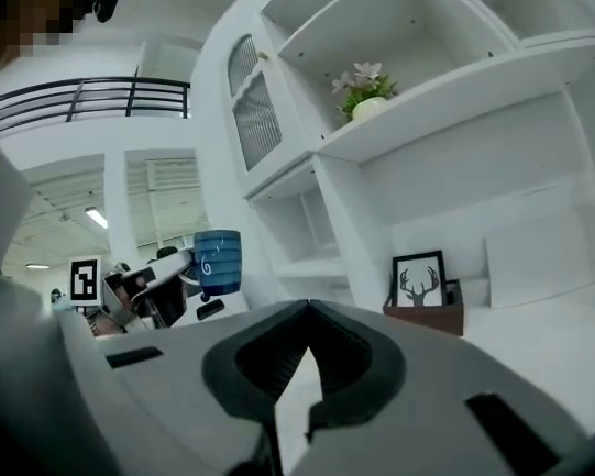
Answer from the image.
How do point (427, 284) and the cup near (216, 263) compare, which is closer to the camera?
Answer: the cup near (216, 263)
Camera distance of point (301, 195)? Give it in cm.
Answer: roughly 64.7 cm
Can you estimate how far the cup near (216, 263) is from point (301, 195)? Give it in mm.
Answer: roughly 488 mm
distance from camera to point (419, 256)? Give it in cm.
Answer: roughly 41.6 cm
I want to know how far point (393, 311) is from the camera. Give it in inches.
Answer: roughly 14.8 in
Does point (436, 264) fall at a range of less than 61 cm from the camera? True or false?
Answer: true
